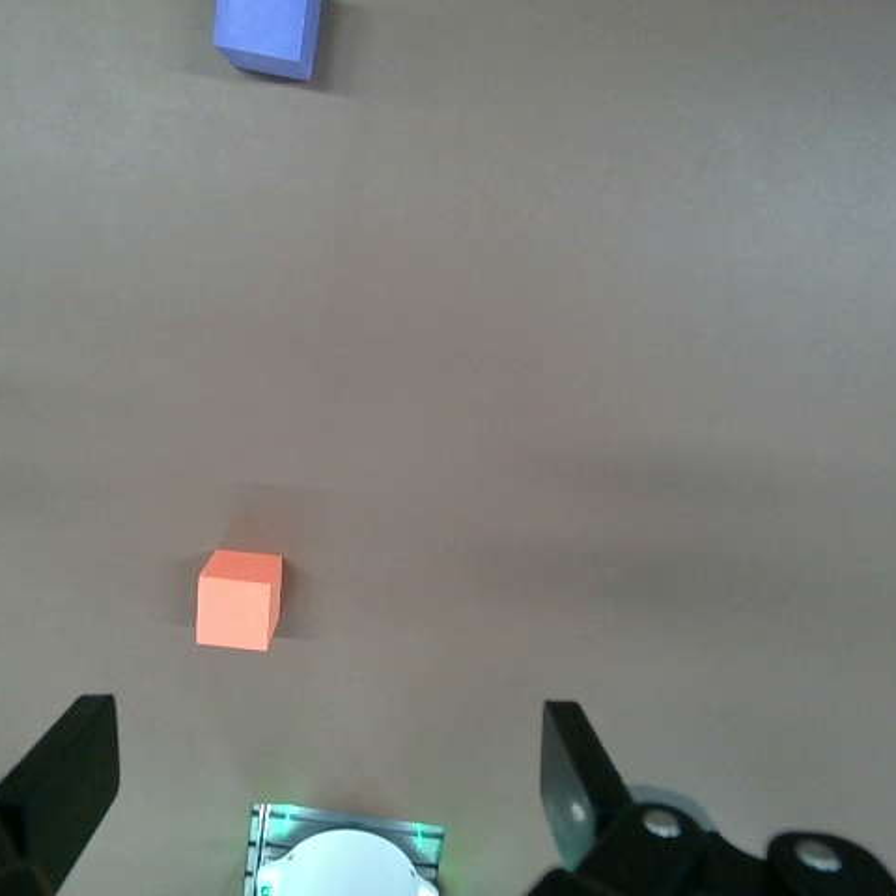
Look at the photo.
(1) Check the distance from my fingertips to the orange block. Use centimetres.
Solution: 44.3 cm.
